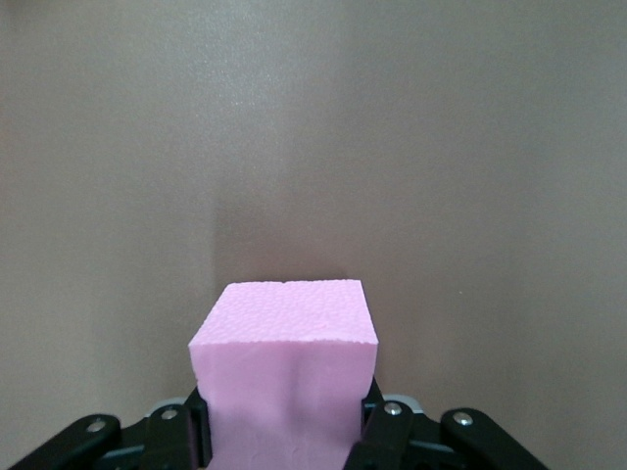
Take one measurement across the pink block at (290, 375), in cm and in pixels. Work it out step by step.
Physical size ≈ 5.6 cm
Opposite edges: (196, 375), (372, 375)
Size in pixels = 372 - 196 = 176 px
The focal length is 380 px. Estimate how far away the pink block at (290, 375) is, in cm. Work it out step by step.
Depth = focal length · physical size / size in pixels = 380 · 5.6 / 176 = 12.1 cm
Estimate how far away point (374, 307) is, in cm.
18.1
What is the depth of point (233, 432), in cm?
12.5
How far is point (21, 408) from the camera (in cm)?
18.5
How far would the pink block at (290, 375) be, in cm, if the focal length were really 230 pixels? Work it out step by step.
Depth = focal length · physical size / size in pixels = 230 · 5.6 / 176 = 7.3 cm
